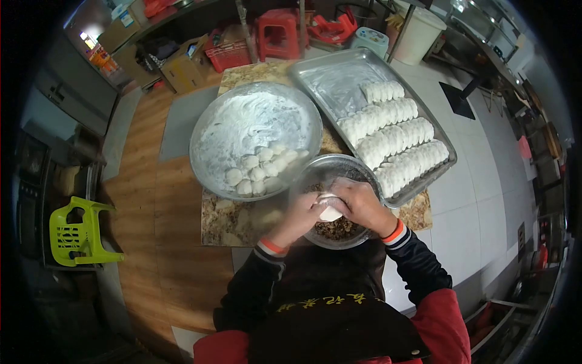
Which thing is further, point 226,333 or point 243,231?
point 243,231

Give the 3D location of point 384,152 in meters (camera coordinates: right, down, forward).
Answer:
(0.256, -0.109, 0.489)

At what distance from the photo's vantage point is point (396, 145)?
19.58 inches

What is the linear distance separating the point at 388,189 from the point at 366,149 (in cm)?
12.5

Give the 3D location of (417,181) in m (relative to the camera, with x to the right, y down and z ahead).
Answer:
(0.366, -0.026, 0.477)

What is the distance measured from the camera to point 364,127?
514 mm

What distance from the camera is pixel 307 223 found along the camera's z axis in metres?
0.341

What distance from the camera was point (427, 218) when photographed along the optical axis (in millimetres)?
461

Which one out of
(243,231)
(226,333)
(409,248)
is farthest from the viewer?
(243,231)

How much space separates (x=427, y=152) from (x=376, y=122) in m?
0.201

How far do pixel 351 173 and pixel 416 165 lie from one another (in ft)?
0.719

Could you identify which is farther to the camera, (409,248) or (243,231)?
(243,231)

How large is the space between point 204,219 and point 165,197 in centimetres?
77.2

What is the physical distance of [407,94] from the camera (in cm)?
55.0

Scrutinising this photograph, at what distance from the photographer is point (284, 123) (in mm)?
542

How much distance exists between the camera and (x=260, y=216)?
1.587ft

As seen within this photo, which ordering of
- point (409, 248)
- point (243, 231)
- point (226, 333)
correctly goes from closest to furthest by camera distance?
point (226, 333), point (409, 248), point (243, 231)

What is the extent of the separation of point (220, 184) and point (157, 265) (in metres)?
0.957

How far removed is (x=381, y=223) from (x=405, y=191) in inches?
8.73

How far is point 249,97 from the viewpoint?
574 mm

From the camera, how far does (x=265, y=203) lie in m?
0.494

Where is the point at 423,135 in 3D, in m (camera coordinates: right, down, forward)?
(0.437, -0.188, 0.508)
